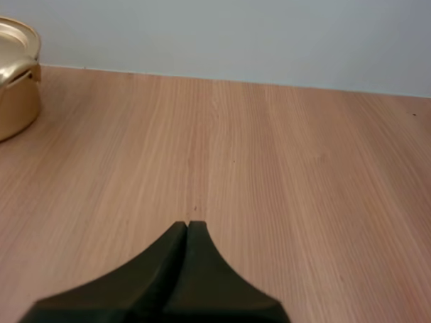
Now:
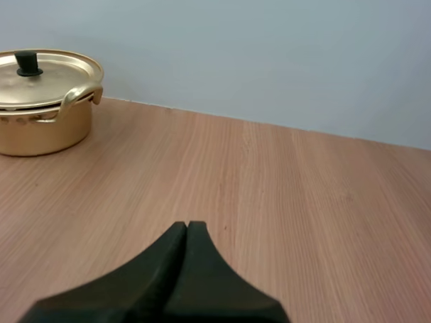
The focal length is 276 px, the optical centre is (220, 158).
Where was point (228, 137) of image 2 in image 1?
[196, 101]
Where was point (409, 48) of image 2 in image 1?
out of view
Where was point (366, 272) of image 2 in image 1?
[338, 239]
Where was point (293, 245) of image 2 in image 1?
[266, 218]
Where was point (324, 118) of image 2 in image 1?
[298, 71]
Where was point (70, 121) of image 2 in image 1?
[10, 105]
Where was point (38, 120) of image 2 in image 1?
out of view
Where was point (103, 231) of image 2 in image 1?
[65, 227]
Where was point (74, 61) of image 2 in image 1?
[3, 28]
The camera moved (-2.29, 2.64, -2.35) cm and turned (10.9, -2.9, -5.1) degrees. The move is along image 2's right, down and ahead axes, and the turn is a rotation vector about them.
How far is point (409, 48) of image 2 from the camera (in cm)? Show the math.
Same point in image 1: out of view, so can't triangulate
Depth ≈ 39.7 cm
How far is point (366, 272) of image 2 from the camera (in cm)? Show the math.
Same point in image 1: (338, 239)
Lens distortion: small
With the camera's turn undone = (338, 239) rotated by (-10.9, 2.9, 5.1) degrees = (355, 315)
Parallax in y = 315 - 272 = 43 px
Pixels from centre = 315 - 158 = 157 px
Depth = (focal length * move down - pixels from centre * move ahead) / parallax = (276 * 2.64 - 157 * (-2.35)) / 43 = (728.64 - (-368.95)) / 43 = 1097.59 / 43 = 25.5 cm
